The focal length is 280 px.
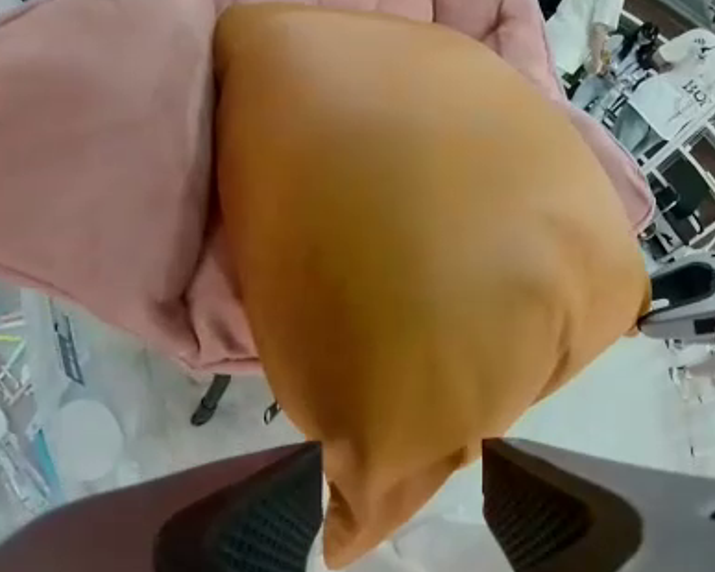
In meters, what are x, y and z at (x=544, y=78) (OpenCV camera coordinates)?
(0.267, -0.329, 0.317)

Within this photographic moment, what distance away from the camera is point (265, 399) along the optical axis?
0.504 meters

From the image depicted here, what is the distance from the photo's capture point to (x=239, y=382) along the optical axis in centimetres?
51.5

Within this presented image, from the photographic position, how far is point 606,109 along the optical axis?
140.4 cm

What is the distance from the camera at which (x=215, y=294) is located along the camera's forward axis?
17.2cm

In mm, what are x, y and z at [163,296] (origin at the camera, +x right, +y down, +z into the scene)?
(-121, 4, 162)

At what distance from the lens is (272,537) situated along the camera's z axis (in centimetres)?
6.3

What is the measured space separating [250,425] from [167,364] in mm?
219

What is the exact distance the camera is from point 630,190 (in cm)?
24.1

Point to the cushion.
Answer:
(411, 250)

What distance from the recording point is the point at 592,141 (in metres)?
0.266

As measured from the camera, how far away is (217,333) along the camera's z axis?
0.172 metres
